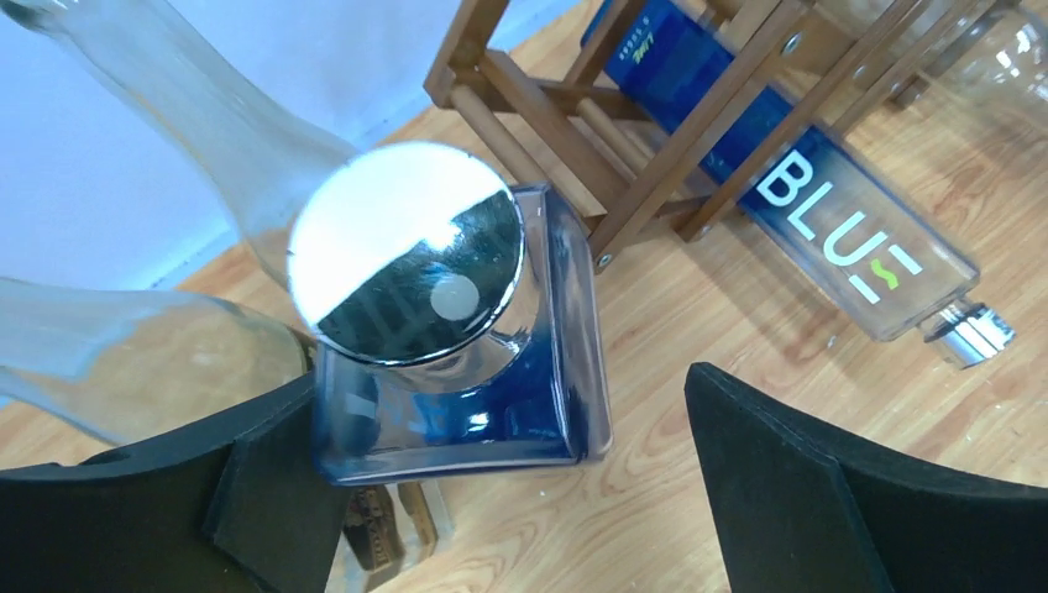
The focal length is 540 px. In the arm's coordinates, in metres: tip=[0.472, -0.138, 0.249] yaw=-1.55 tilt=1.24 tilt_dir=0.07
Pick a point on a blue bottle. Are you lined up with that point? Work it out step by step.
Blue bottle: at (441, 268)
Spot straight below the gripper: (530, 368)
Gap right in the picture ≈ -0.002 m
Gap up in the picture ≈ -0.004 m
Picture right, in the arm's axes = (cos(yaw), sin(yaw)) = (cos(-1.55), sin(-1.55)) = (0.021, -1.000)
Picture up, in the arm's axes = (-sin(yaw), cos(yaw)) = (1.000, 0.021)
Move = gap right × picture right + gap up × picture up = -0.002 × (0.021, -1.000) + (-0.004) × (1.000, 0.021) = (-0.004, 0.002) m
Target = tip + move = (0.472, -0.138) + (-0.004, 0.002) = (0.468, -0.136) m
Length of the move = √((-0.004)² + 0.002²) = 0.004 m
Lined up (within 0.02 m)? 0.004 < 0.02, so yes
